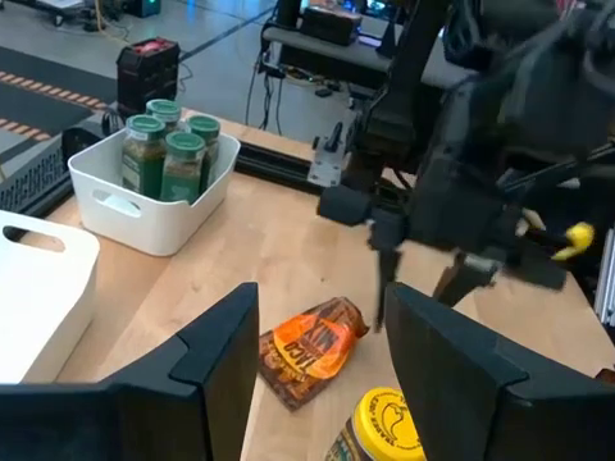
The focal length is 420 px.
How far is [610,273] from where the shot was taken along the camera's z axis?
605 millimetres

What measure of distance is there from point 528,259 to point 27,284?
0.43 meters

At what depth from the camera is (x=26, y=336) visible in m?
0.34

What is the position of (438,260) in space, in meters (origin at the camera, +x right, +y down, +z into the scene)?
(0.186, 0.043, 0.604)

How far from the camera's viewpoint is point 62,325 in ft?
1.00

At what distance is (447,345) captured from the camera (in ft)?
0.24

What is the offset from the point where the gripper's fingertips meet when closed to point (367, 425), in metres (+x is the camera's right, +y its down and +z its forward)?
(0.032, 0.096, 0.136)

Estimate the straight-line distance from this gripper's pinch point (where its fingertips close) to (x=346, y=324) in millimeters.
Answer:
309

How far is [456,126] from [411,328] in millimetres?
254

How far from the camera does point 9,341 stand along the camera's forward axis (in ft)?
1.10

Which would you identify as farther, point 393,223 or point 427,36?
point 427,36

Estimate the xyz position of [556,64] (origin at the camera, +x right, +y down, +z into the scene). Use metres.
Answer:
(0.137, -0.092, 0.237)

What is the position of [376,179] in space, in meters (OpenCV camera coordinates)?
(0.106, -0.079, 0.659)

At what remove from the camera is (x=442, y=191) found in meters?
0.29

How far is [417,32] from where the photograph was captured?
0.53m

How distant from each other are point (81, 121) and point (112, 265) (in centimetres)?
228.7

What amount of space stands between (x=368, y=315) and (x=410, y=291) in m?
0.39

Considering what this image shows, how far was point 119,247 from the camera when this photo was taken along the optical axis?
46.2cm

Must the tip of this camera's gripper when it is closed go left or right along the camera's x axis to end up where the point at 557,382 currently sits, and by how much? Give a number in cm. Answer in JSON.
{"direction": "right", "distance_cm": 3.2}

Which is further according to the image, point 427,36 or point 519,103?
point 427,36

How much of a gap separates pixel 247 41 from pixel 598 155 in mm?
4460

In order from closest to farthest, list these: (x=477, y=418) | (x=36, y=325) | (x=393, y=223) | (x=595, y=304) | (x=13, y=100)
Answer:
(x=477, y=418) < (x=393, y=223) < (x=36, y=325) < (x=595, y=304) < (x=13, y=100)

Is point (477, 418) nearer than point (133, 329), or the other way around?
point (477, 418)

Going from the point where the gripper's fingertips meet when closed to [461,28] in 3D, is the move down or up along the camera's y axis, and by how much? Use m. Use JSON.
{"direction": "up", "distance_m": 0.169}

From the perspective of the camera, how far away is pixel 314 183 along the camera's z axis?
0.66 meters

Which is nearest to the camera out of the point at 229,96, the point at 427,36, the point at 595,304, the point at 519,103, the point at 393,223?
the point at 519,103

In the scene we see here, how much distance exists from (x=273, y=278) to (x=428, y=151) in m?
0.24
